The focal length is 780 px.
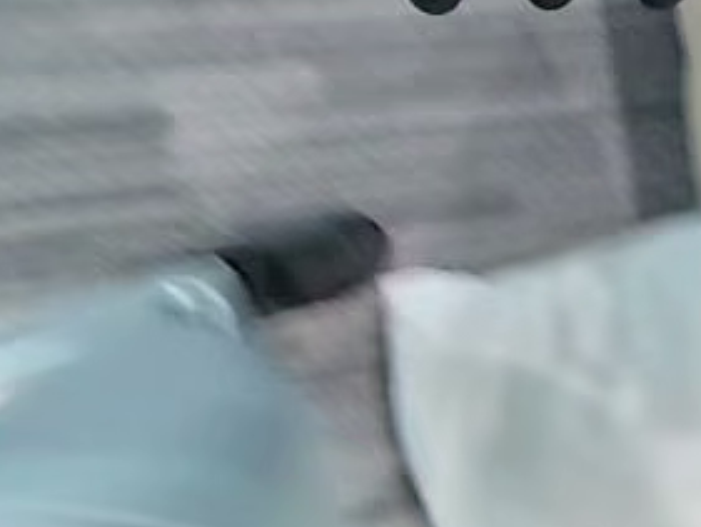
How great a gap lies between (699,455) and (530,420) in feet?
0.410

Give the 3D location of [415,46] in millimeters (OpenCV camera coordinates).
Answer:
(57, -190, 678)

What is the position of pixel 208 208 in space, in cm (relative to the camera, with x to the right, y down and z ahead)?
(-10.9, -4.4, 65.4)

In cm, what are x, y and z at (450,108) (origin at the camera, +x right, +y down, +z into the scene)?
(8.7, -13.6, 67.5)

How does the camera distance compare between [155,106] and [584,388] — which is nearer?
[584,388]

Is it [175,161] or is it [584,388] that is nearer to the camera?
[584,388]

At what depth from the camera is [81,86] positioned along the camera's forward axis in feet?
2.160

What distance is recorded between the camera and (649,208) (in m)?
0.678

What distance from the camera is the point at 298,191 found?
660mm

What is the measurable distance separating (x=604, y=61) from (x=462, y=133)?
0.156 metres

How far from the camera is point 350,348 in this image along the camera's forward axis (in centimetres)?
64.5

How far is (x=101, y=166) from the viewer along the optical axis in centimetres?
65.3

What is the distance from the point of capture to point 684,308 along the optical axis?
0.355 metres

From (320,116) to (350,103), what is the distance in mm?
27

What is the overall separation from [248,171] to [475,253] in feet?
0.649

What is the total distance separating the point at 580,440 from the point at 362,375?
26.3 centimetres

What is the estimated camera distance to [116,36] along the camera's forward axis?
664mm

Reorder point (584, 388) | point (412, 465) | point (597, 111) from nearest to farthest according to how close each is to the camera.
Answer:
point (584, 388)
point (412, 465)
point (597, 111)

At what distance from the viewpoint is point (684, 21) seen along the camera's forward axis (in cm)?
62.3

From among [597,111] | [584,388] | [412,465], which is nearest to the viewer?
[584,388]

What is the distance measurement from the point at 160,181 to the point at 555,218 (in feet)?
1.067

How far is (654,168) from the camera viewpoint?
26.87 inches
